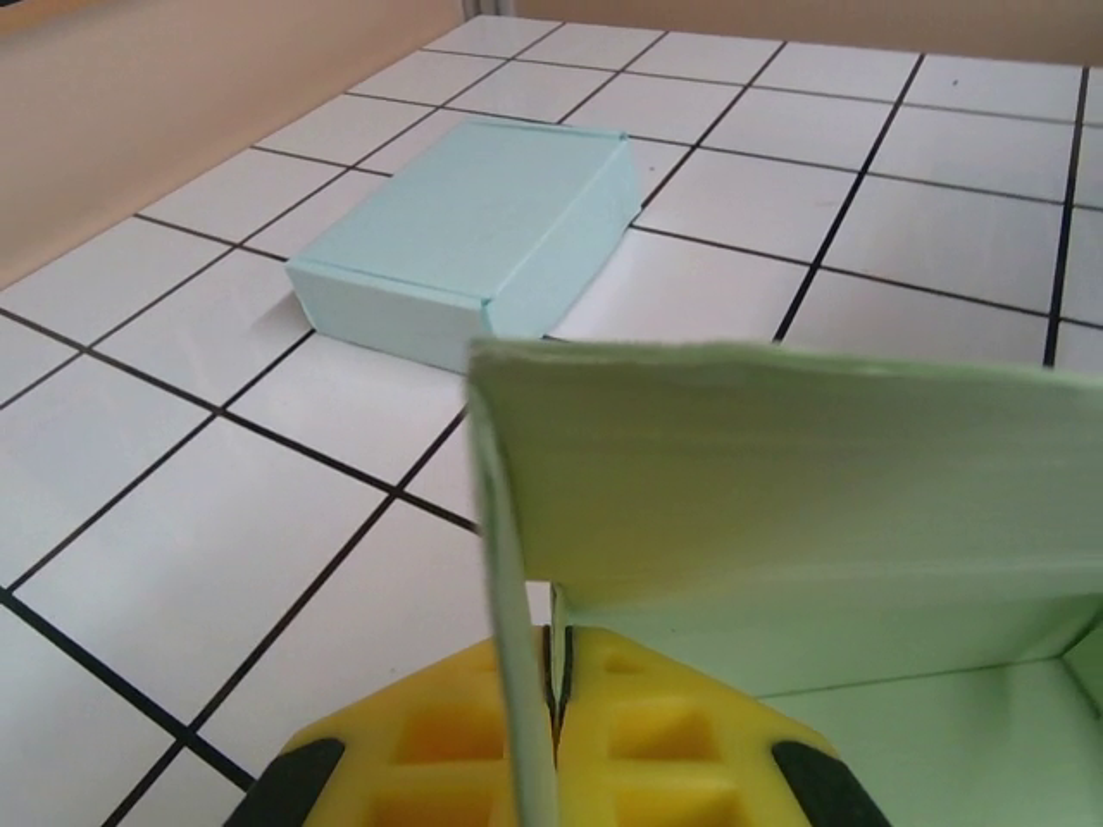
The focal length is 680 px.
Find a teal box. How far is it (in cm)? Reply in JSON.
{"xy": [474, 233], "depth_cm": 29.6}
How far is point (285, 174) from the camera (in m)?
0.450
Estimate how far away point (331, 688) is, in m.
0.204
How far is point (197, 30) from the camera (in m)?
0.467
